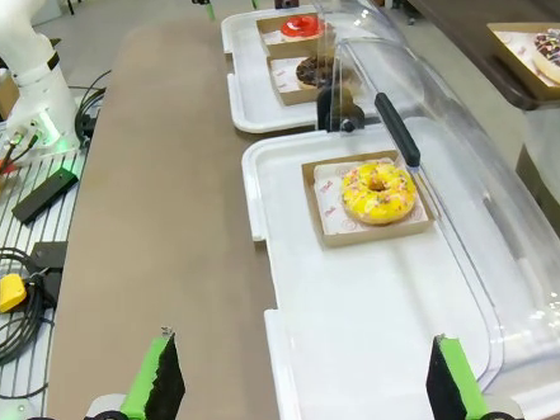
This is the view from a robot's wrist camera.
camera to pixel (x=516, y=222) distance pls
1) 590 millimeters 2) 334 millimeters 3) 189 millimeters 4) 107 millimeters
2) 334 millimeters
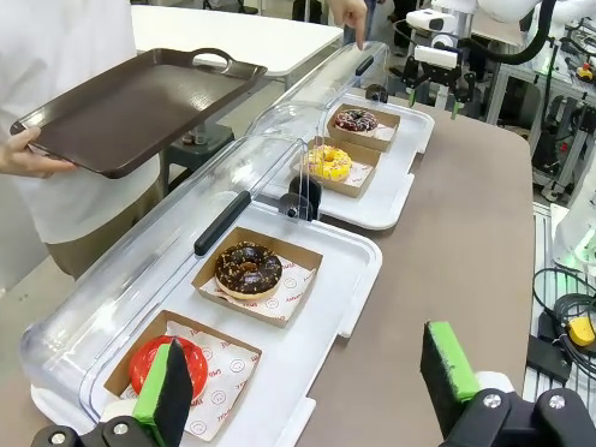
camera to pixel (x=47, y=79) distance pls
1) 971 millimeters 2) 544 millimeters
2) 544 millimeters
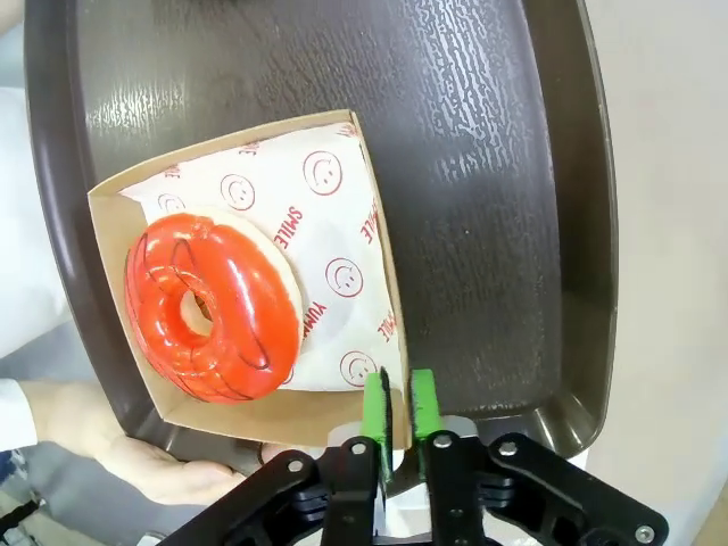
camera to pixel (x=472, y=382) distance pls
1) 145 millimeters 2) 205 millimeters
2) 205 millimeters
